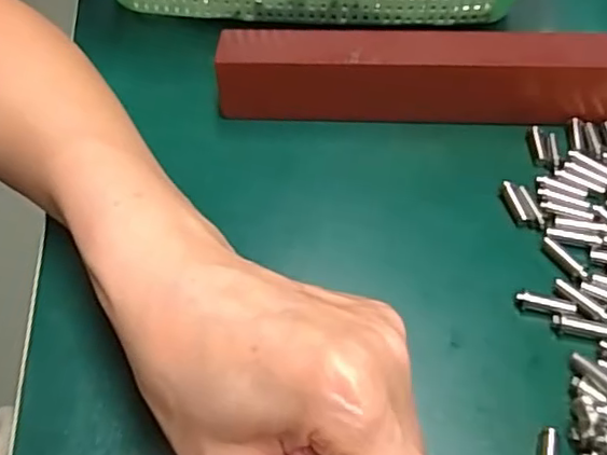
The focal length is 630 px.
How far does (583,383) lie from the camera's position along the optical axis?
0.23 metres

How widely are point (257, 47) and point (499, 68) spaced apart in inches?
4.50

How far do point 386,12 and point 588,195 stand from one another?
14.5 cm

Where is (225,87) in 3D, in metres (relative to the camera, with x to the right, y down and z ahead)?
(-0.038, -0.069, 0.299)

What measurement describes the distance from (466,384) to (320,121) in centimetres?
14.3

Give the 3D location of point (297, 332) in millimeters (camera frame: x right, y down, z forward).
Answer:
(-2, 26, 174)

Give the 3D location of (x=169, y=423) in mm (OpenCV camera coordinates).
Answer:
(-37, 52, 185)

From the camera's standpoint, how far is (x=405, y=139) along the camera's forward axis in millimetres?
305

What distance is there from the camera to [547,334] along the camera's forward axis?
24.4 cm

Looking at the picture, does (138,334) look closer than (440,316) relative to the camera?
Yes

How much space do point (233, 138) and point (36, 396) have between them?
0.14 m

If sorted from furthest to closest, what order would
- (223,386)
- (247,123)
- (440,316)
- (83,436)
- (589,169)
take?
(247,123)
(589,169)
(440,316)
(83,436)
(223,386)

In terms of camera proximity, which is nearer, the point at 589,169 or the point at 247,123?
the point at 589,169

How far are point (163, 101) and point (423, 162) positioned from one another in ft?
0.45

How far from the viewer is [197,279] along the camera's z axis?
0.19m

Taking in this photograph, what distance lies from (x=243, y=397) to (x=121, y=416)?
0.251ft

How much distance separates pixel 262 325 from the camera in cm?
17.7

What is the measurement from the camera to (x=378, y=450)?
16.0 centimetres

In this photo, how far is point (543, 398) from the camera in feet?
0.76

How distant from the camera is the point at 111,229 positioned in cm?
20.7

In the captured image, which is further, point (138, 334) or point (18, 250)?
point (18, 250)

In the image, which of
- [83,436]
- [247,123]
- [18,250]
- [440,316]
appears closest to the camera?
[83,436]

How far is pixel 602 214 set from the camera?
0.27 meters
